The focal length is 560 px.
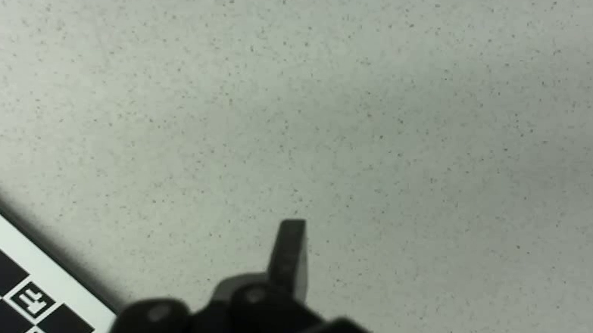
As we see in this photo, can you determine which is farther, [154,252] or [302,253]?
[154,252]

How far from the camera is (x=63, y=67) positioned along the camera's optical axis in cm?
37.1

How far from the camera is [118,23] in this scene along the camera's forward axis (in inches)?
14.09

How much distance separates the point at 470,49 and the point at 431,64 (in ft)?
0.089

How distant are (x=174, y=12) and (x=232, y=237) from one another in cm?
16.4

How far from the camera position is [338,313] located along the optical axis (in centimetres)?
44.4

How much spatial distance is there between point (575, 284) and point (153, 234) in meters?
0.329

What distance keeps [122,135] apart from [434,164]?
0.709 feet

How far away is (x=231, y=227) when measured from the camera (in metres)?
0.414

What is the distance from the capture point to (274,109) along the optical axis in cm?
37.7

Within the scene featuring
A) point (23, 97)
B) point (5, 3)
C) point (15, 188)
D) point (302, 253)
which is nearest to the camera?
point (302, 253)

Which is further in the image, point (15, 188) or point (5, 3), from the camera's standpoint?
point (15, 188)

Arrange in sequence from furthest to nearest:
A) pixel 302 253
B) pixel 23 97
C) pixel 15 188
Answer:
pixel 15 188 > pixel 23 97 > pixel 302 253

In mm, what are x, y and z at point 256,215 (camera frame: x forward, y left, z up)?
(409, 29, -36)

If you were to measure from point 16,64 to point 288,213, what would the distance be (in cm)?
20.1

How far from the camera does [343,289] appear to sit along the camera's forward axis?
1.423 ft

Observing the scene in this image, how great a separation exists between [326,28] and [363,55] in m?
0.030

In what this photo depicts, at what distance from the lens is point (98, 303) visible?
426 millimetres

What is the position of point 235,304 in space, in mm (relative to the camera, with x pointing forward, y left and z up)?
(114, 12, -28)

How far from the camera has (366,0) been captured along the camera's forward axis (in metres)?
0.346

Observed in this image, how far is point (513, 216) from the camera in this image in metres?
0.403

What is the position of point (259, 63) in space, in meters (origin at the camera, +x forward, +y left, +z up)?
(0.365, 0.024, 0.067)

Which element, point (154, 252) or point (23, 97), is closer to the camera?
point (23, 97)
